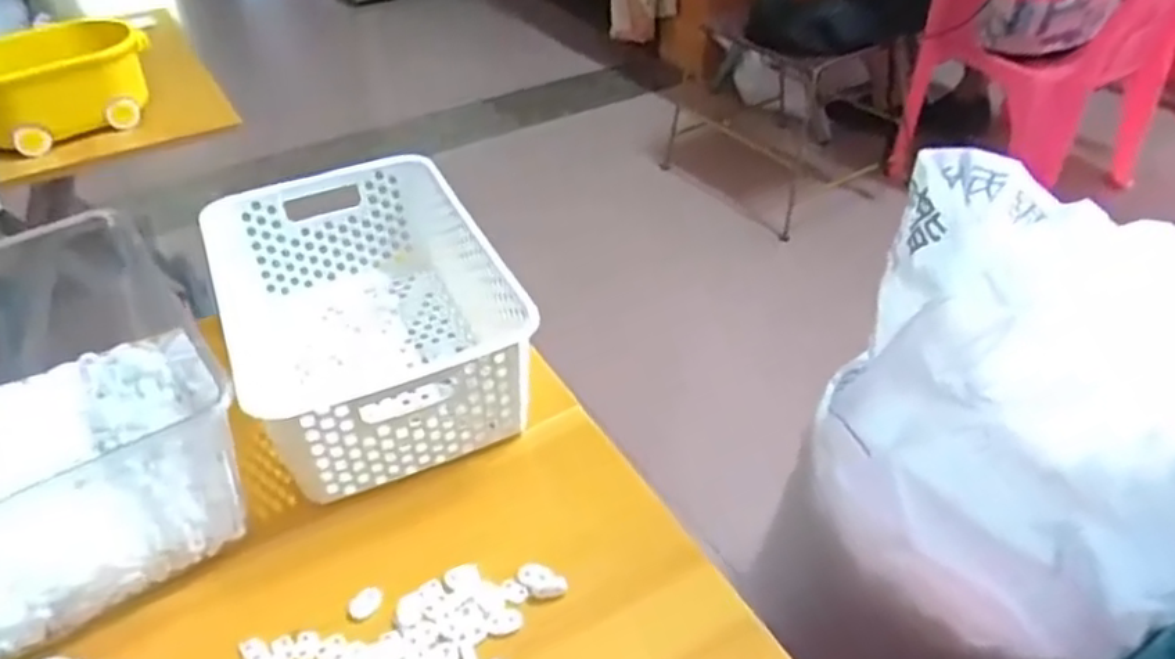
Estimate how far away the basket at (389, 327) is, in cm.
70.1
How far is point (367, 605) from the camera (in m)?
0.551
